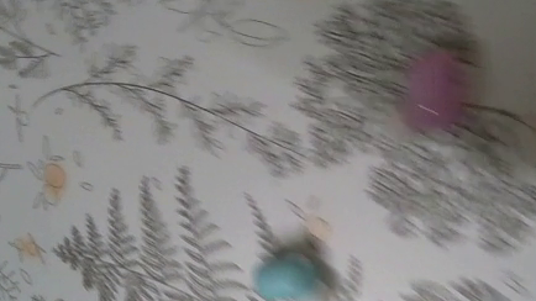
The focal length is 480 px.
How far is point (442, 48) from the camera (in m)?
0.14
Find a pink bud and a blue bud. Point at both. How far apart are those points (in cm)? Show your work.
Pink bud: pixel (432, 89), depth ≈ 12.6 cm
Blue bud: pixel (288, 272), depth ≈ 16.4 cm
Difference across the image ≈ 6.5 cm
Depth difference = 16.4 − 12.6 = 3.8 cm
Total distance = √(difference across the image² + depth difference²) = √(6.5² + 3.8²) = 7.5 cm
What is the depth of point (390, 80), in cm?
14.3
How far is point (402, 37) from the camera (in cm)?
13.9
